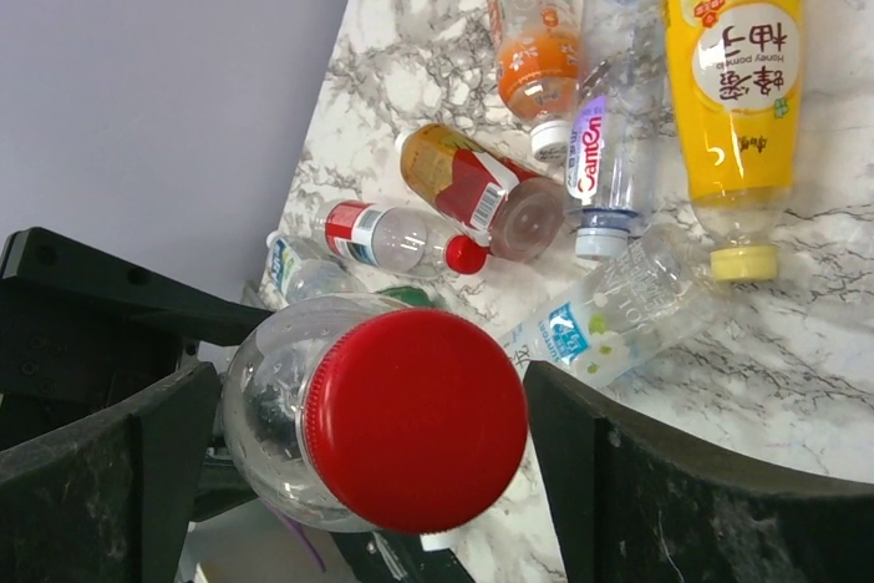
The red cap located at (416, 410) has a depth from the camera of 77mm.
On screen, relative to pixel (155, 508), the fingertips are higher.
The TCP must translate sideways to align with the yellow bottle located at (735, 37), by 181mm right.
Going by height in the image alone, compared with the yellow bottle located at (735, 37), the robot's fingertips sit lower.
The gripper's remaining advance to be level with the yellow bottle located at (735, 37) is 190mm.
